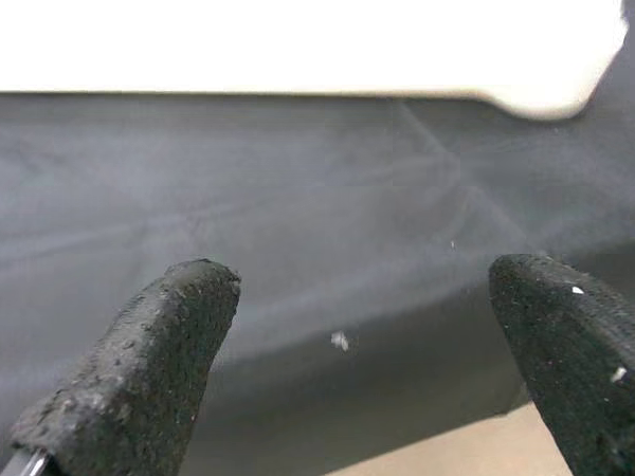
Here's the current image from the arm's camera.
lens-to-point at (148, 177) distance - 23.1 cm
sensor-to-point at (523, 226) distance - 20.4 cm
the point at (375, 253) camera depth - 19.9 cm
